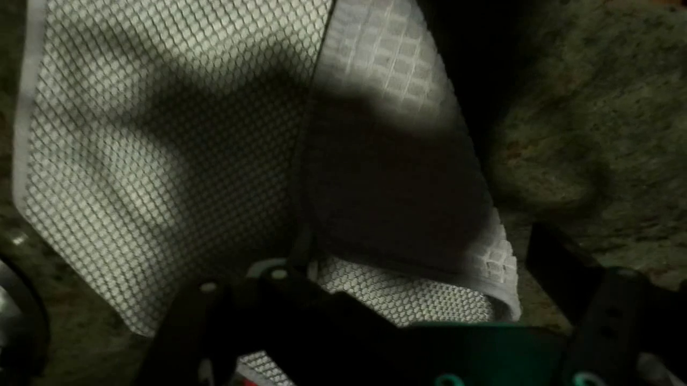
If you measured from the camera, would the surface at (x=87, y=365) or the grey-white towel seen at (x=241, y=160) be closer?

grey-white towel seen at (x=241, y=160)

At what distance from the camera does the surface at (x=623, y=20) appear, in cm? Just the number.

28.2

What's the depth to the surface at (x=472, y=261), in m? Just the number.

0.314

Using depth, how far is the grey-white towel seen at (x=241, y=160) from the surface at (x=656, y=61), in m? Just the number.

0.318

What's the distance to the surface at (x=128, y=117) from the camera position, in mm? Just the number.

270

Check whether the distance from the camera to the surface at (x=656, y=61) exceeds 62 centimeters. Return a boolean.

false

